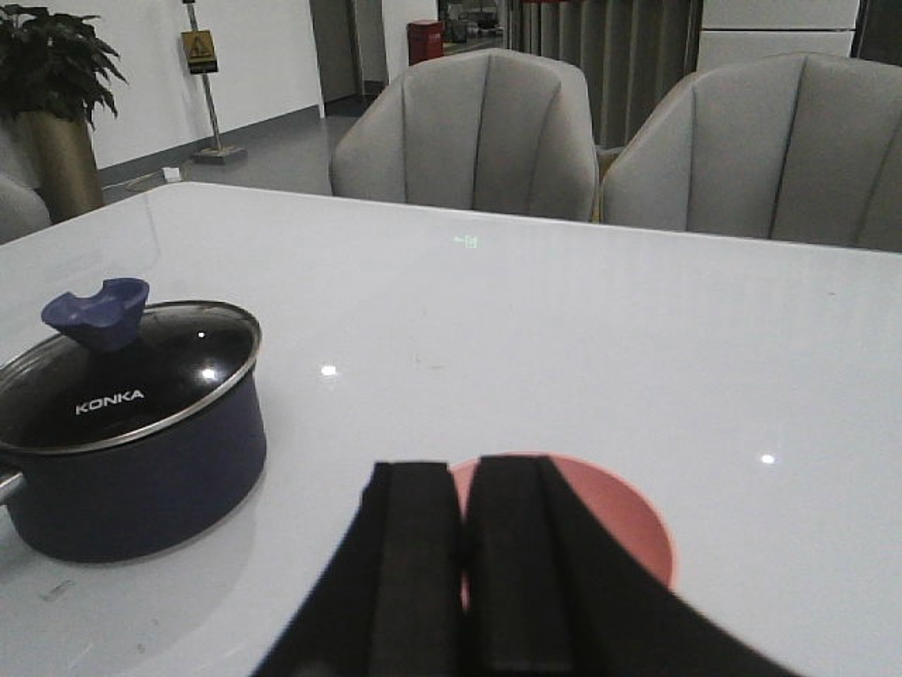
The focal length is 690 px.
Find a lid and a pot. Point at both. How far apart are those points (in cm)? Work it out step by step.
Lid: pixel (130, 373), depth ~ 42.1 cm
Pot: pixel (133, 440), depth ~ 38.1 cm
Difference across the image ~ 3.9 cm
Depth difference = 42.1 - 38.1 = 4.0 cm
Straight-line distance = sqrt(difference across the image**2 + depth difference**2) = sqrt(3.9**2 + 4.0**2) = 5.6 cm
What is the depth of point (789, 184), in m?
1.054
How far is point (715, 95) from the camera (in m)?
1.070
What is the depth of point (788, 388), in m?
0.550
